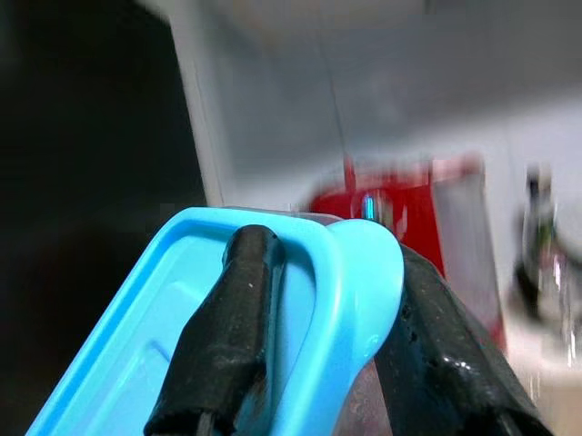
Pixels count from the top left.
> Depth to pixel (189, 297), please. Round it.
13 cm
> Which sits closer to the camera, pixel (531, 379) or pixel (212, 263), in this frame?
Pixel (212, 263)
> what depth is pixel (413, 291) at
Round it.
7 cm
> For this image, determine the depth of pixel (418, 348). Round it.
6 cm
> From this vantage point, how far off is pixel (75, 372)? Round it.
14 cm
